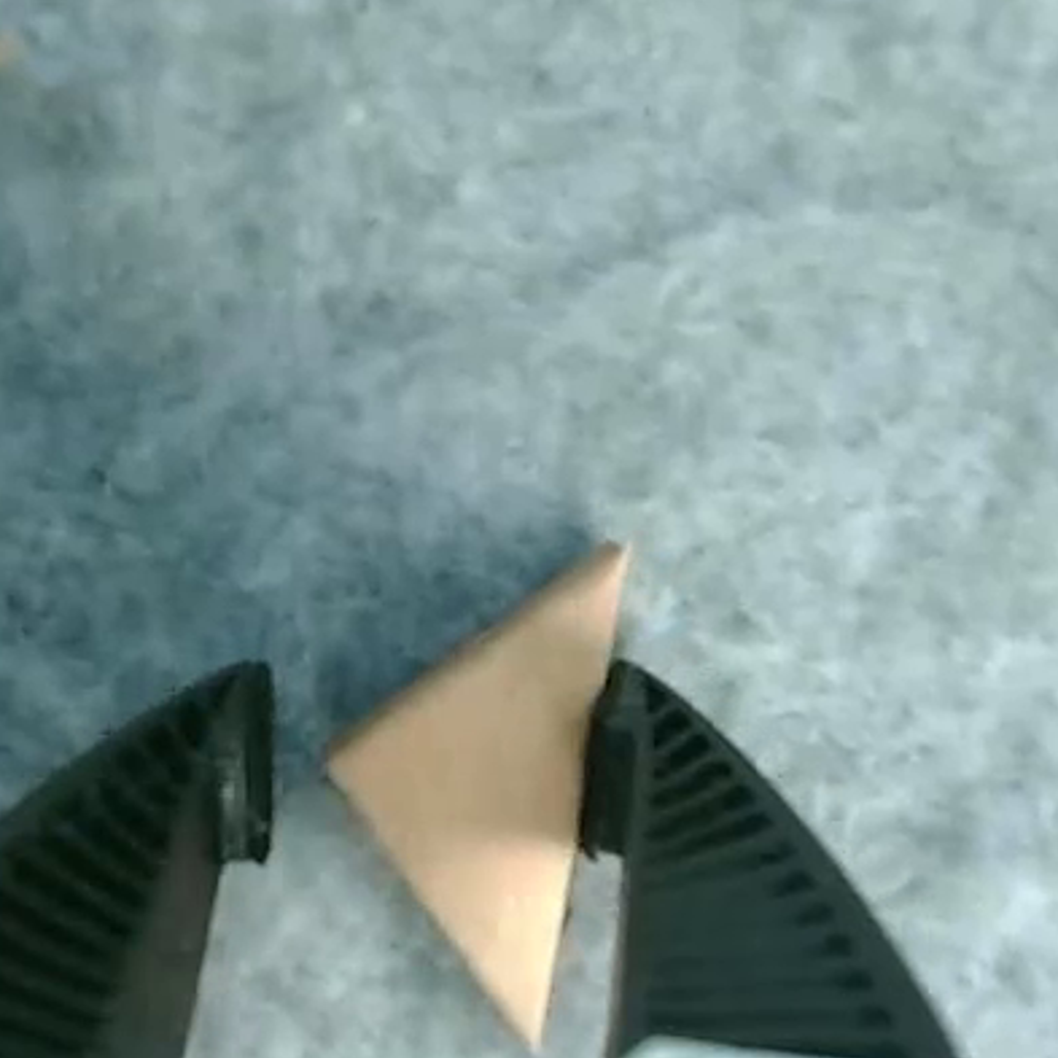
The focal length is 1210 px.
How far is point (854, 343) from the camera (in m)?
0.12
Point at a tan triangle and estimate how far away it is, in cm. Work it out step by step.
Location: (461, 773)
Opposite edges: (333, 753), (579, 797)
Span in the image = √((579 - 333)² + (797 - 753)²) = 250 px
Actual span ≈ 2.3 cm
Distance from the camera = focal length × actual span / span in the image = 1210 × 2.3 / 250 = 11.1 cm
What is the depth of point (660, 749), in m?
0.11
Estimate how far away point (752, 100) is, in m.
0.12
